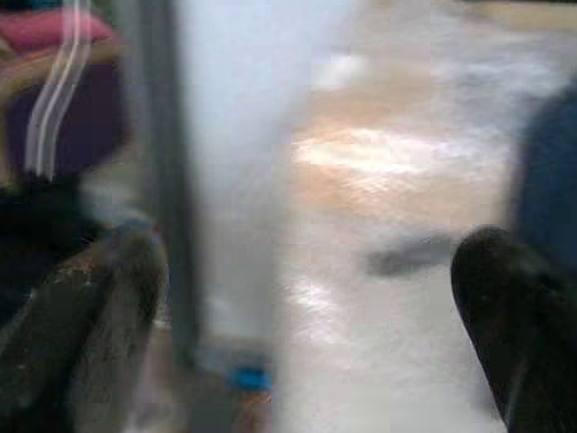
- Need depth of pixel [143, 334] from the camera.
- Estimated at 0.090 meters.
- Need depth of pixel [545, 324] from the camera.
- Estimated at 0.071 meters.
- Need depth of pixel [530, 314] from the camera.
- Estimated at 0.075 meters.
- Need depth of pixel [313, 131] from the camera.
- Estimated at 0.286 meters.
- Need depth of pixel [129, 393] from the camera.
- Estimated at 0.083 meters.
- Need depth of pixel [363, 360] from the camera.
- Estimated at 0.299 meters.
